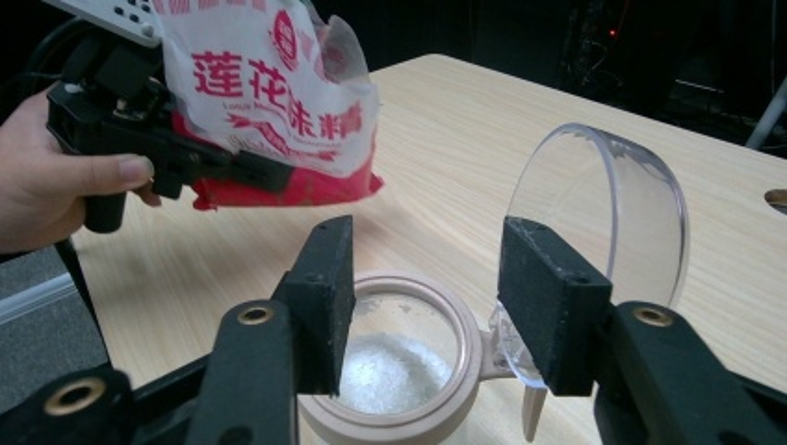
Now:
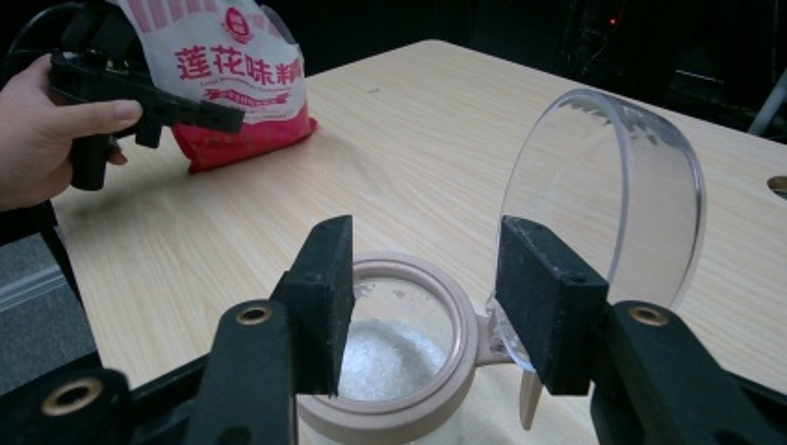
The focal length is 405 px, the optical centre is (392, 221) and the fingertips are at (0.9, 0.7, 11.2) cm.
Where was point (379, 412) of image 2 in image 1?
[387, 425]
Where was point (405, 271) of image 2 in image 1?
[411, 288]
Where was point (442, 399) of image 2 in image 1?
[449, 411]
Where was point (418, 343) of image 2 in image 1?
[424, 357]
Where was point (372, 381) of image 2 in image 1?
[380, 394]
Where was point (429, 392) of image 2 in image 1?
[436, 404]
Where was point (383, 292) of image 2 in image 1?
[390, 307]
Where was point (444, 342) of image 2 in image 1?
[449, 355]
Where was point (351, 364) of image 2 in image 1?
[360, 377]
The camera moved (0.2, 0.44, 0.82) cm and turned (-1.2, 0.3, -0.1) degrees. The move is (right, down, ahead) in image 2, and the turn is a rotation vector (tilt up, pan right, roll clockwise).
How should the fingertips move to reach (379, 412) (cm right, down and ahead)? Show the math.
Match in image 1: (387, 425)
Lens distortion: small
Without the rotation = (387, 425) rotated by (1.2, -0.3, 0.1) degrees = (385, 414)
Disparity in x = 385 - 379 = 6 px, too small to triangulate
Depth ≈ 13.1 cm
Right of the camera = (x - centre x) × depth / focal length = (379 - 392) × 13.1 / 405 = -0.4 cm
Down from the camera = (y - centre y) × depth / focal length = (412 - 221) × 13.1 / 405 = 6.2 cm
From the fingertips = (right, down, depth) - fingertips = (-0.4, 6.2, 13.1) - (0.9, 0.7, 11.2) = (-1.3, 5.5, 1.9) cm
If I closed now, would that point be between the fingertips? no
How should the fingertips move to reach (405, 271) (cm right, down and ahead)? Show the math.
Match in image 1: (411, 288)
Lens distortion: small
Without the rotation = (411, 288) rotated by (1.2, -0.3, 0.1) degrees = (409, 279)
Disparity in y = 279 - 271 = 8 px, too small to triangulate
Depth ≈ 17.9 cm
Right of the camera = (x - centre x) × depth / focal length = (405 - 392) × 17.9 / 405 = 0.6 cm
Down from the camera = (y - centre y) × depth / focal length = (271 - 221) × 17.9 / 405 = 2.2 cm
From the fingertips = (right, down, depth) - fingertips = (0.6, 2.2, 17.9) - (0.9, 0.7, 11.2) = (-0.3, 1.5, 6.7) cm
If I closed now, would that point be between the fingertips? no
